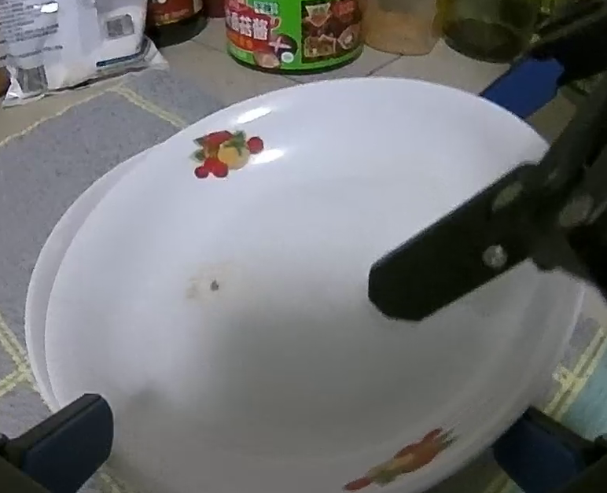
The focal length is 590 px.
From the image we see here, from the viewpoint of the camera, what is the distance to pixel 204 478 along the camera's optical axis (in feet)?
0.471

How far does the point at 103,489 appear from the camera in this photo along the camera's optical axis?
0.571 ft

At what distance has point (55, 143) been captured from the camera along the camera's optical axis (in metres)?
0.315

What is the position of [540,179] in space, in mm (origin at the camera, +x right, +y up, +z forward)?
(46, 13, 108)

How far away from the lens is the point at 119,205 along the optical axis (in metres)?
0.199

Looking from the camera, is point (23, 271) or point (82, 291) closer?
point (82, 291)

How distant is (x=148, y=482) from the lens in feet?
0.458

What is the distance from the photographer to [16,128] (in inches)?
13.08

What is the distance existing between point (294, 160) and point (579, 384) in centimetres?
14.5

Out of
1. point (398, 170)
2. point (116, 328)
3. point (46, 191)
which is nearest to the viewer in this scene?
point (116, 328)

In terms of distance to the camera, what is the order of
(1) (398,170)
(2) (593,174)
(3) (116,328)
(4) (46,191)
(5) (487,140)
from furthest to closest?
(4) (46,191) → (1) (398,170) → (5) (487,140) → (3) (116,328) → (2) (593,174)

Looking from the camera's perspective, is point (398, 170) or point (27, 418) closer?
point (27, 418)

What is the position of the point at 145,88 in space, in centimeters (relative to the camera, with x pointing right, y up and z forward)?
(-10.0, 10.1, 35.5)

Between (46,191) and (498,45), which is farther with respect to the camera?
(498,45)

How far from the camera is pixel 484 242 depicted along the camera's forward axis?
120 mm

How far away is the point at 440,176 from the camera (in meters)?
0.216

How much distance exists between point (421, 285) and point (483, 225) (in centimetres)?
2.4

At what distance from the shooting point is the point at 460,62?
0.395m

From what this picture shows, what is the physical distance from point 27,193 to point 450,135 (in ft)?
0.695

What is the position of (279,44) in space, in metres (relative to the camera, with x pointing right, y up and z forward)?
(-0.015, 0.127, 0.355)

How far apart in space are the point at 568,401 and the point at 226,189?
6.11 inches

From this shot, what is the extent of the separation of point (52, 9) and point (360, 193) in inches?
9.54
